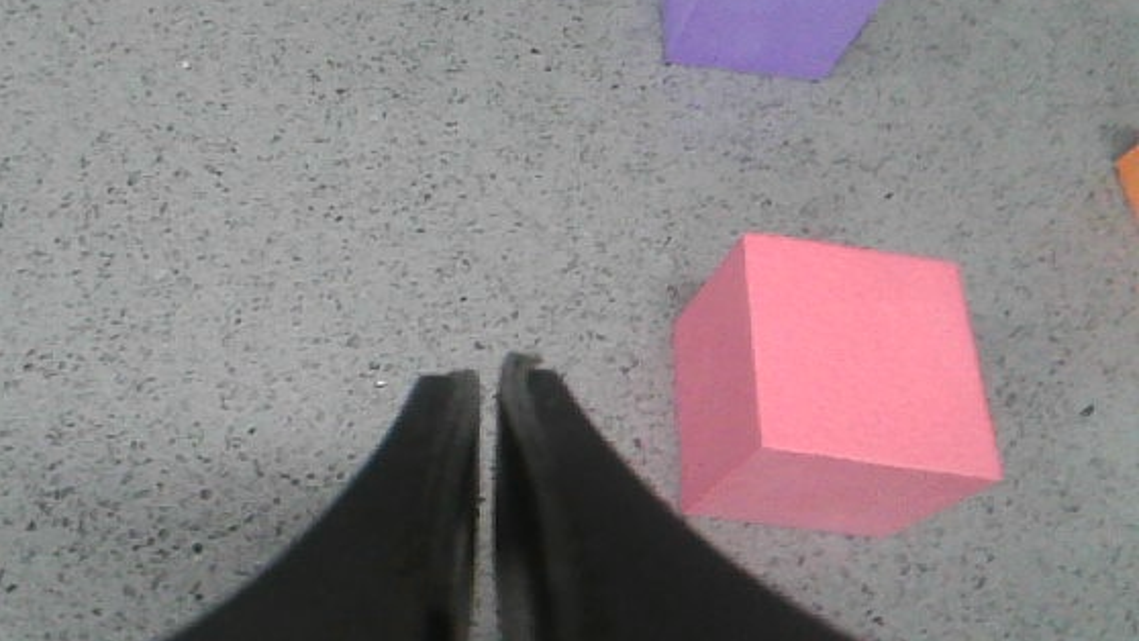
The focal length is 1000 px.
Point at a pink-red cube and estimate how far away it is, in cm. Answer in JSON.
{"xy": [833, 413], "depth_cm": 23.9}
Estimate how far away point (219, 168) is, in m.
0.316
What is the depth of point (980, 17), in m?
0.411
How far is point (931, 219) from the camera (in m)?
0.351
